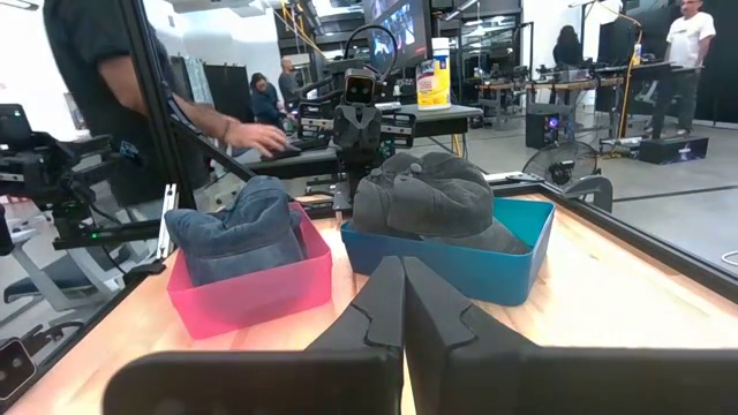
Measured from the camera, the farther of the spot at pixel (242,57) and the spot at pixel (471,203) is the spot at pixel (242,57).
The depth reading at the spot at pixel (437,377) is 68 mm.
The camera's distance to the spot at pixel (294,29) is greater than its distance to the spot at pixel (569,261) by 4226 mm.
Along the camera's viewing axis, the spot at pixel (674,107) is 4083 mm out.
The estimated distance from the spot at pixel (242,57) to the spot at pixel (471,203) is 5252 mm.
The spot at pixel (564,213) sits 654 mm from the camera.
